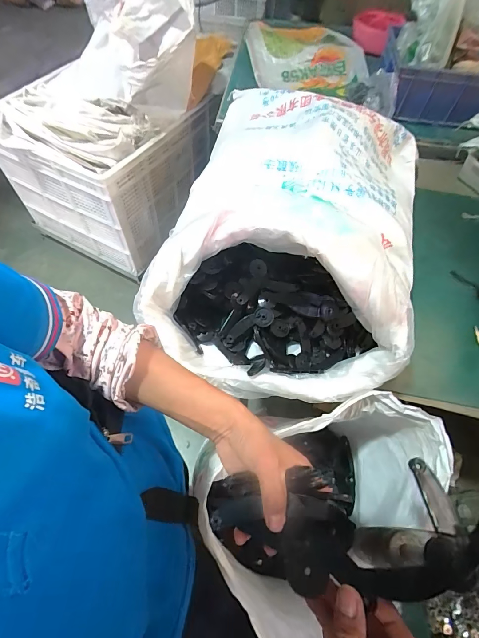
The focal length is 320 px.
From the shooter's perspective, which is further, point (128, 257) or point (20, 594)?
point (128, 257)

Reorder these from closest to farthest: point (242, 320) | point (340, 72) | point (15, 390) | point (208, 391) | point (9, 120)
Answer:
point (15, 390) → point (208, 391) → point (242, 320) → point (340, 72) → point (9, 120)

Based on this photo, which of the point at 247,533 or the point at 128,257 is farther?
the point at 128,257

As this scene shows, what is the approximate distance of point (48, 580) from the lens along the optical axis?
175 mm

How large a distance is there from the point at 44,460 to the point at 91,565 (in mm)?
80

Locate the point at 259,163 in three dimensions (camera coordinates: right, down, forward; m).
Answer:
(0.038, -0.294, 0.614)

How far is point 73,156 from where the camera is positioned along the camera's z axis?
101.0 cm

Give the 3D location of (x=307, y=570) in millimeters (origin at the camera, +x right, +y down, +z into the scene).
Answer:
(58, 213, 273)

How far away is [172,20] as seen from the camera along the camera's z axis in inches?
30.87

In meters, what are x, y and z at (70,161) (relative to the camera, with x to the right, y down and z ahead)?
(-0.529, -0.493, 1.014)

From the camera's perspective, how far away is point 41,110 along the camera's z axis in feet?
3.191

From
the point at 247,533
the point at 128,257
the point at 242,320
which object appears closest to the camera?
the point at 247,533

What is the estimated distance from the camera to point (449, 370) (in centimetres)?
56.3

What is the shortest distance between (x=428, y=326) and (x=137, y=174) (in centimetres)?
100.6

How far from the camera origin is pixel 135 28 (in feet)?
2.792

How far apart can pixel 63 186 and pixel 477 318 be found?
1.249 m

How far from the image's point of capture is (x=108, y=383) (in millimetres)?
335

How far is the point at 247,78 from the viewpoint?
844 millimetres

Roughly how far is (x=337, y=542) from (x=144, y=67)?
1.047m

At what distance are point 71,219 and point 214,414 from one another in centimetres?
124.1

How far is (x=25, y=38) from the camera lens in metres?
1.499

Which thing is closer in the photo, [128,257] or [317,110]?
[317,110]

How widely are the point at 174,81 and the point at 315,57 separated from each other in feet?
1.328
